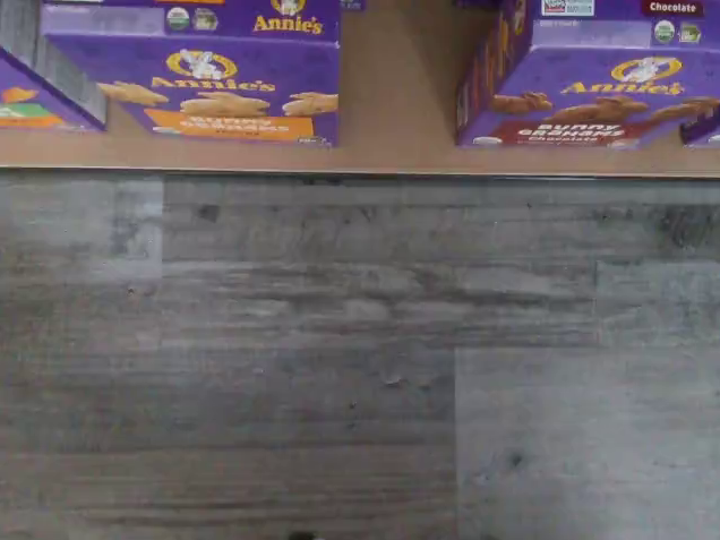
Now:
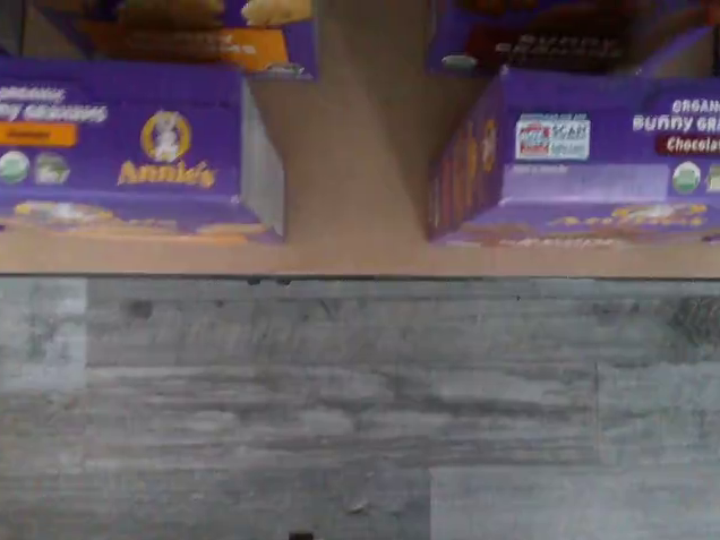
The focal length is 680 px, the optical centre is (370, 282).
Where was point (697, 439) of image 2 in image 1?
[683, 326]
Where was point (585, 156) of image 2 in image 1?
[592, 14]
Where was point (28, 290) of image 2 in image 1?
[113, 196]
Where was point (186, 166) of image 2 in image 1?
[302, 20]
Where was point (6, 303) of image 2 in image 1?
[94, 207]
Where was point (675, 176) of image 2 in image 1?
[656, 29]
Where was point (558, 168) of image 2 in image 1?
[572, 22]
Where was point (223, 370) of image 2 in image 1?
[278, 266]
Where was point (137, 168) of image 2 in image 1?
[267, 20]
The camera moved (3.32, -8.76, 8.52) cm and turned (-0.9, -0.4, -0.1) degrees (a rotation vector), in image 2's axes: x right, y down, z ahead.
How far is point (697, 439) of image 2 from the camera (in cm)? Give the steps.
Match in image 1: (683, 326)
Lens distortion: small
Without the rotation = (683, 326) rotated by (0.9, 0.4, 0.1) degrees = (688, 316)
Disparity in y = 316 - 439 = -123 px
Pixels from centre = 316 - 282 = 34 px
Depth = (focal length · move down - pixels from centre · move ahead) / disparity = (680 · (-8.76) - 34 · 8.52) / (-123) = (-5956.8 - 289.68) / (-123) = -6246.48 / (-123) = 50.8 cm
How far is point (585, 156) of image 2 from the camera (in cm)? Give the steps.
Match in image 1: (592, 14)
Lens distortion: small
Without the rotation = (592, 14) rotated by (0.9, 0.4, 0.1) degrees = (599, 1)
Disparity in y = 1 - 156 = -155 px
Pixels from centre = 1 - 282 = -281 px
Depth = (focal length · move down - pixels from centre · move ahead) / disparity = (680 · (-8.76) - (-281) · 8.52) / (-155) = (-5956.8 - (-2394.12)) / (-155) = -3562.68 / (-155) = 23.0 cm
